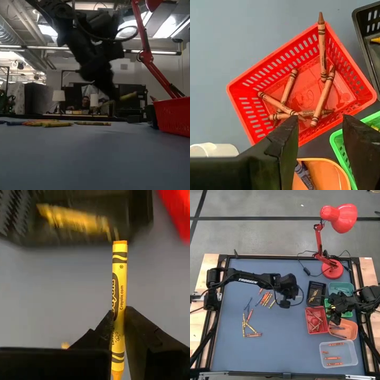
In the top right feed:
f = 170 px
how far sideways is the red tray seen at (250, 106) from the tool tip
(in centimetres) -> left: 8.5 cm
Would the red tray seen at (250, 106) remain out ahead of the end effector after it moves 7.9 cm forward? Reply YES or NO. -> YES
